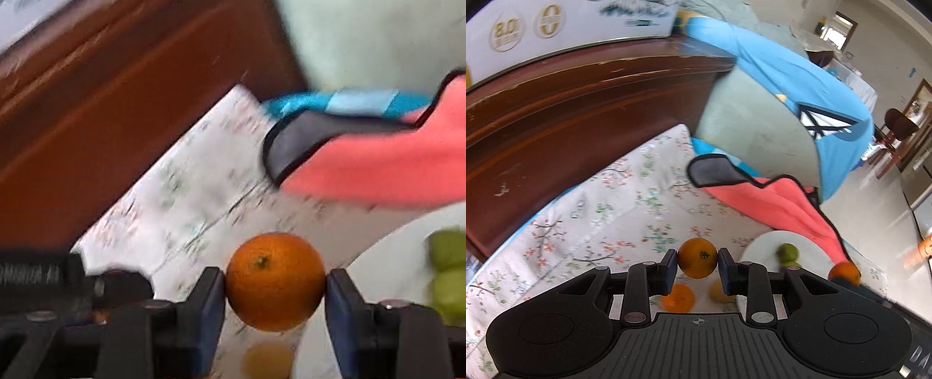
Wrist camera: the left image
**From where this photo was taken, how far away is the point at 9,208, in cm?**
37.2 cm.

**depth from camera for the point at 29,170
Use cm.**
It's about 37.6 cm away.

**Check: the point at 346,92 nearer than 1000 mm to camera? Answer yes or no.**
Yes.

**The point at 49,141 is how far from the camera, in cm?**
It's roughly 38.1 cm from the lens.

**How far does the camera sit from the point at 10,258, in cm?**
14.7 cm.

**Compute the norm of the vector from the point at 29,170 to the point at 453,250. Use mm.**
Best guess: 297 mm.

